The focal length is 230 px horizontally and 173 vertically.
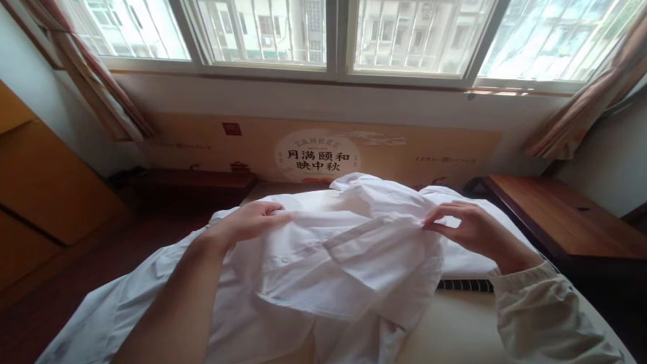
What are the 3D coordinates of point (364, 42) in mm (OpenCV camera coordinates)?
(249, -1070, 1425)

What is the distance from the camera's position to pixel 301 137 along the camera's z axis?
56.60 inches

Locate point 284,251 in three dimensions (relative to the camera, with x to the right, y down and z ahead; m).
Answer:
(-0.061, 0.151, 0.368)

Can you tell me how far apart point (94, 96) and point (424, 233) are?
163.3 centimetres

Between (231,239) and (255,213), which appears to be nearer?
(231,239)

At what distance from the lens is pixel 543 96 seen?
3.716 feet

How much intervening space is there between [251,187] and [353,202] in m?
1.180

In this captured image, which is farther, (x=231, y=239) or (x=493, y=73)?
(x=493, y=73)

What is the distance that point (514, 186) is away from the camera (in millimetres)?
1117

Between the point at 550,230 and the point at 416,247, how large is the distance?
918 mm

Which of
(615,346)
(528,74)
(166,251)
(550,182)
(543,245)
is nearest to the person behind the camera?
(615,346)

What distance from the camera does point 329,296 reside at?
310 mm

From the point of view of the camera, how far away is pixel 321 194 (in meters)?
0.672

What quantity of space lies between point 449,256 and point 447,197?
0.779ft

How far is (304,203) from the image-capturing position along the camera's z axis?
0.634 m

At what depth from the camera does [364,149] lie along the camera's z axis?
1.413 m

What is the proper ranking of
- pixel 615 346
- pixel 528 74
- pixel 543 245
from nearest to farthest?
pixel 615 346 < pixel 543 245 < pixel 528 74

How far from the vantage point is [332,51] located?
1144 millimetres

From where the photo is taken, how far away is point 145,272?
0.445 m

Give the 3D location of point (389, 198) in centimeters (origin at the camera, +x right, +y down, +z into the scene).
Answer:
(13.8, 4.6, 45.7)

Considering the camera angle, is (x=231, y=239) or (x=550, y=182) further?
(x=550, y=182)

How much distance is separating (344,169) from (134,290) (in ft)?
4.039

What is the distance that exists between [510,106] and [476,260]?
1278mm
